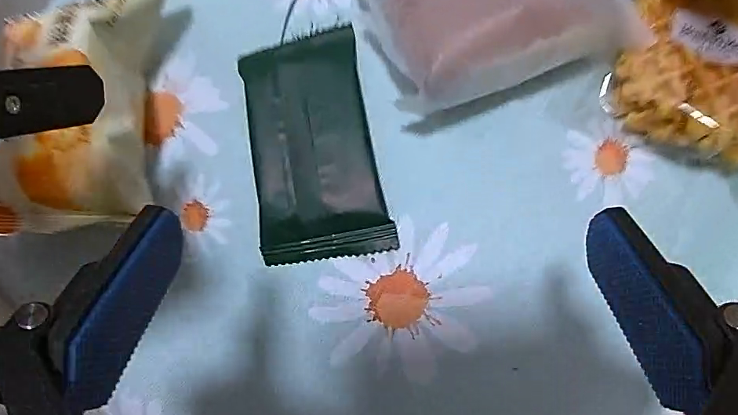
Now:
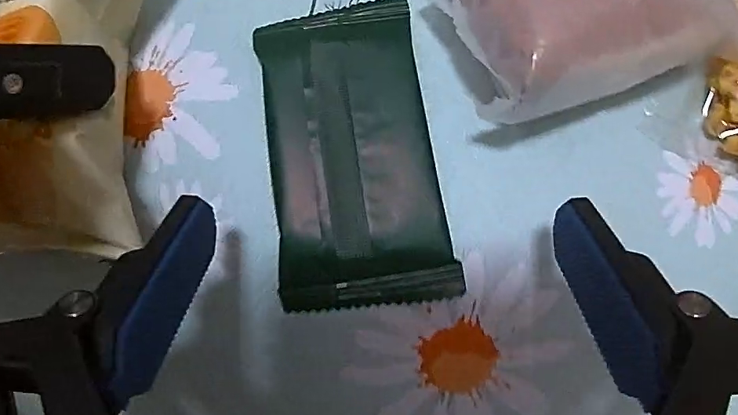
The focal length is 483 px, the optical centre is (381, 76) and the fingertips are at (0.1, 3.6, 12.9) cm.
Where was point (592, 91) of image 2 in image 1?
[491, 85]
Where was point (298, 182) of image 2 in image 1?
[271, 167]
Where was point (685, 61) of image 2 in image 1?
[583, 54]
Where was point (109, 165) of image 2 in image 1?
[136, 163]
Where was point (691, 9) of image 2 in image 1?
[574, 11]
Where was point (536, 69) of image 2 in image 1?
[436, 74]
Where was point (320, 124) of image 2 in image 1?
[286, 123]
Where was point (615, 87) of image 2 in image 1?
[512, 81]
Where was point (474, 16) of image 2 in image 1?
[396, 35]
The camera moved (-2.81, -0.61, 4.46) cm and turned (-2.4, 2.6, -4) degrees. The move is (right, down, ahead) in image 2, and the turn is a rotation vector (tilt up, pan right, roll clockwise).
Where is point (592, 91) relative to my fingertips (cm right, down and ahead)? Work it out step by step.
Same point in image 1: (491, 85)
Lens distortion: too large to triangulate
Depth by eye ≈ 12.9 cm
Right of the camera ≈ 6.0 cm
Down from the camera ≈ 0.4 cm
Offset = (right, down, depth) - fingertips = (6.0, 0.4, 12.9) - (0.1, 3.6, 12.9) = (5.9, -3.2, 0.0) cm
Would closing now pinch that exact spot? no
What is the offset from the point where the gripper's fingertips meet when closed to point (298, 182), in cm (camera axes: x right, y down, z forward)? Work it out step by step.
Same point in image 1: (271, 167)
Lens distortion: small
Without the rotation = (271, 167) rotated by (2.4, -2.6, 4) degrees = (243, 138)
Disparity in x = 243 - 298 = -55 px
Pixels from centre = 243 - 381 = -138 px
Depth = (focal length · move right - pixels from centre · move ahead) / disparity = (483 · (-2.81) - (-138) · 4.46) / (-55) = (-1357.23 - (-615.48)) / (-55) = -741.75 / (-55) = 13.5 cm
Right of the camera = (x - centre x) · depth / focal length = (298 - 381) · 13.5 / 483 = -2.3 cm
Down from the camera = (y - centre y) · depth / focal length = (182 - 76) · 13.5 / 483 = 3.0 cm
Offset = (right, down, depth) - fingertips = (-2.3, 3.0, 13.5) - (0.1, 3.6, 12.9) = (-2.4, -0.6, 0.6) cm
Would closing now pinch that exact spot? maybe
